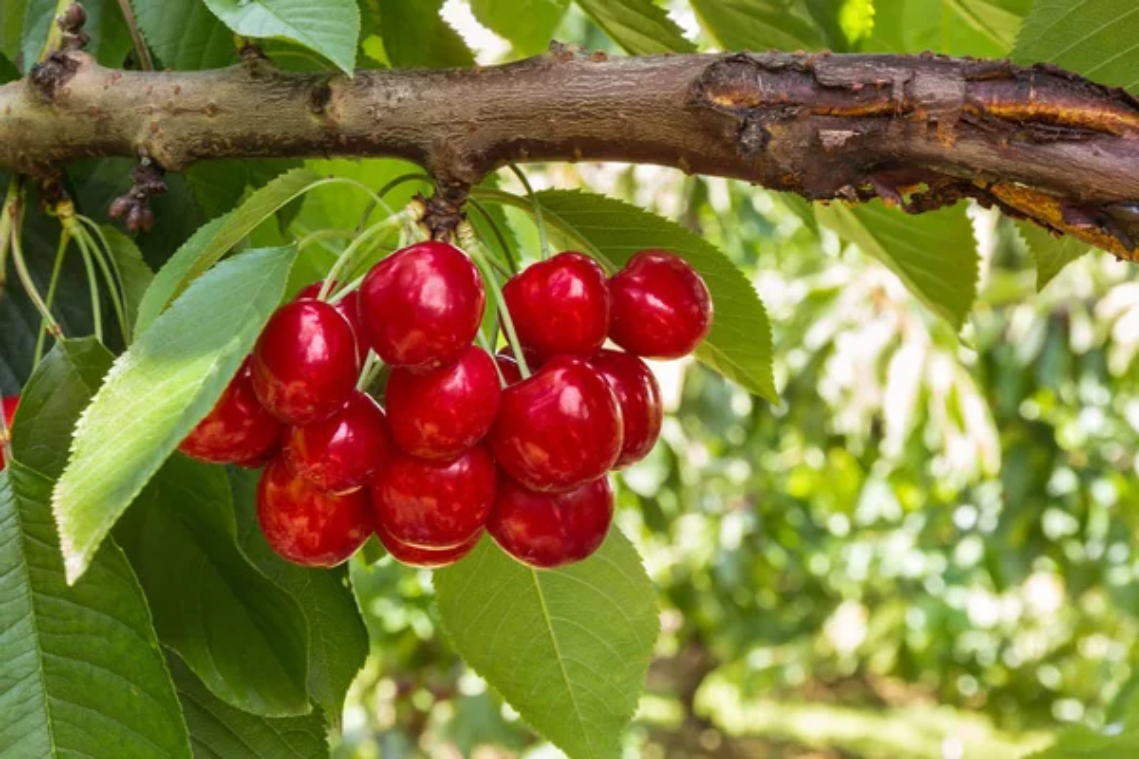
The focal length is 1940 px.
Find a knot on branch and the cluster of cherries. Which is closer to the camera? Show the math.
Knot on branch: pixel (139, 196), depth ~ 38.7 cm
Cluster of cherries: pixel (454, 408), depth ~ 33.5 cm
Depths: 33.5 < 38.7
Closer to the camera: cluster of cherries
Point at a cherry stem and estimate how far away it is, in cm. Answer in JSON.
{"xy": [494, 289], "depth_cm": 35.3}
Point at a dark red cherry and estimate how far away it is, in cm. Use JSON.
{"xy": [559, 427], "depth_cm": 33.6}
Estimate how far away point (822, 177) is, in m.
0.337
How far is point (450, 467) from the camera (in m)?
0.343
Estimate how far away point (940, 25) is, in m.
0.498
